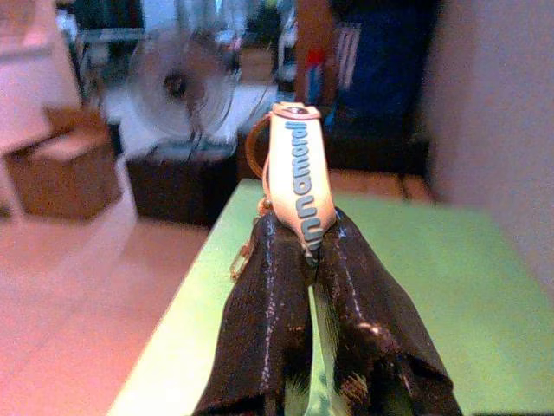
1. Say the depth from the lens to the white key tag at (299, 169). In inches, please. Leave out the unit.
3.4
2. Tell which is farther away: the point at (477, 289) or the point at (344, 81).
point at (344, 81)
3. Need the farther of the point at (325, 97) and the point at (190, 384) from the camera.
point at (325, 97)
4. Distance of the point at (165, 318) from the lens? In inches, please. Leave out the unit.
15.0
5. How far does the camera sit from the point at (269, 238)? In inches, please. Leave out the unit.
3.0
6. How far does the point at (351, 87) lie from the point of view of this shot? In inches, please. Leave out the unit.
42.2
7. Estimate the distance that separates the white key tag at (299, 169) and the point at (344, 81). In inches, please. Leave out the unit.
42.7
